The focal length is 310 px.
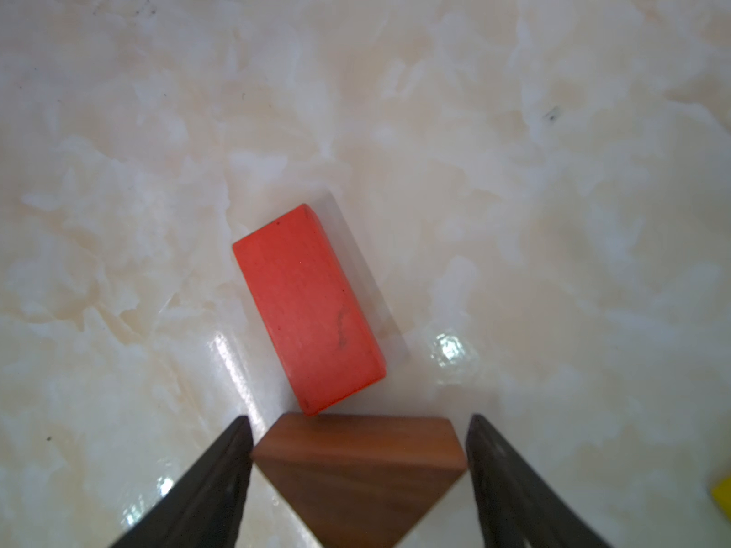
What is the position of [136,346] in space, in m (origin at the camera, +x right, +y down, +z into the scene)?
(-0.089, 0.026, 0.118)

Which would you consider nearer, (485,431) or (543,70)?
(485,431)

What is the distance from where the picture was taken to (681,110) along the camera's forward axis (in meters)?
0.109

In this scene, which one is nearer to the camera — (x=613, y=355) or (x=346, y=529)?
(x=346, y=529)

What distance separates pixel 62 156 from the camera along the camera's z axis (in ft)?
0.407

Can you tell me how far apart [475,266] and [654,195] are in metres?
0.065

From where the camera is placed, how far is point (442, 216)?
11.2cm

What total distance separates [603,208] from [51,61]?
0.230 m

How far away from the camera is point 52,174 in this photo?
124 millimetres

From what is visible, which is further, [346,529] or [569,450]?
[569,450]

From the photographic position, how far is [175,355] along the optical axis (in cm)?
11.6

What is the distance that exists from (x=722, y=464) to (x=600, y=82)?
0.410 feet

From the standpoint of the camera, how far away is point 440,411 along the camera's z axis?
0.109m

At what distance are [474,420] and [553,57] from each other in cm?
12.2

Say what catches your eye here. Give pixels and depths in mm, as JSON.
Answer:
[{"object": "red brick", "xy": [310, 309], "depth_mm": 100}, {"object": "brown triangle block", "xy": [358, 469], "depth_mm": 79}]

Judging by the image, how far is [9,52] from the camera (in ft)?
0.421

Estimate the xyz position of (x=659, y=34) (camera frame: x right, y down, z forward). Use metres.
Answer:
(0.106, -0.081, 0.110)

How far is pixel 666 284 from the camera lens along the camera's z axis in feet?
0.349
